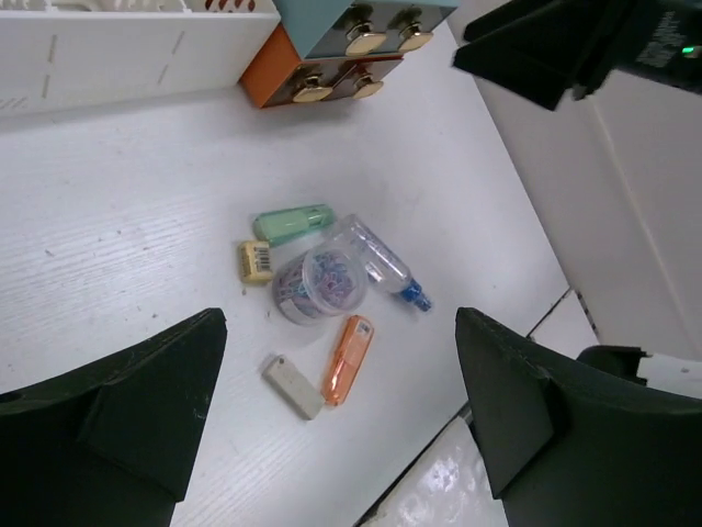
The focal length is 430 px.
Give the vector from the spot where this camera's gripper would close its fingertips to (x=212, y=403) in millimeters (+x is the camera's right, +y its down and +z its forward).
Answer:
(-94, 78, 151)

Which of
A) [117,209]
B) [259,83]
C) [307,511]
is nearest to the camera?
[117,209]

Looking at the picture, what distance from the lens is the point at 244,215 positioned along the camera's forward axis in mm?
361

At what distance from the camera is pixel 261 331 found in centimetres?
34.1

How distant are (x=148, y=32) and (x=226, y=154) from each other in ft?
0.375

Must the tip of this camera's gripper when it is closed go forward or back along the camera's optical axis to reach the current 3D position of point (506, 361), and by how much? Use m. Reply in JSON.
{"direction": "back", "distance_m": 0.049}

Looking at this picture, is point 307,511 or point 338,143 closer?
point 307,511

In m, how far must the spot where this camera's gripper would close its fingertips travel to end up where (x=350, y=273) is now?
0.214

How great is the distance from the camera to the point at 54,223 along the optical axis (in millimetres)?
270

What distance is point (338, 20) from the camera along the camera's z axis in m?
0.311

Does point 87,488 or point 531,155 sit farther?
point 531,155

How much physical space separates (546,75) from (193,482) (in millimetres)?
357

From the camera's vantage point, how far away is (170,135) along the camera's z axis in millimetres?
339

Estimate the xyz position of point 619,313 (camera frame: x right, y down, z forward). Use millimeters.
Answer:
(446, 73, 715)

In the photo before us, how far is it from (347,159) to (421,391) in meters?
0.256

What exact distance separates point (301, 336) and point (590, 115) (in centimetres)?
57.8

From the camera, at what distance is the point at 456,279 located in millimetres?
531

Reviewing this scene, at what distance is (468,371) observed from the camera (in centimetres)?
13.4

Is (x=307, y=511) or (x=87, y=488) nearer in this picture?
(x=87, y=488)

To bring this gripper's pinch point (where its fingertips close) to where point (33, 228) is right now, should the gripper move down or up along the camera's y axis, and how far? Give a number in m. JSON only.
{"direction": "up", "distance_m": 0.041}

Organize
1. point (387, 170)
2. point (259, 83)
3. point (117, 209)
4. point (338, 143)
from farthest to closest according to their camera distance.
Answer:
point (387, 170), point (338, 143), point (259, 83), point (117, 209)

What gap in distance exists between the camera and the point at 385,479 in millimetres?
378

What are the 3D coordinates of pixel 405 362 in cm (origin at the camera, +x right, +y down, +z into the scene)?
(5.2, 9.4, 43.4)

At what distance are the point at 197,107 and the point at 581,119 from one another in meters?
0.578

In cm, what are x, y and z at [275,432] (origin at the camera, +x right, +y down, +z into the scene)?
(-5.9, 12.3, 32.4)

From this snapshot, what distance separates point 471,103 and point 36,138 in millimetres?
610

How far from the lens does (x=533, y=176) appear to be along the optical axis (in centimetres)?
73.0
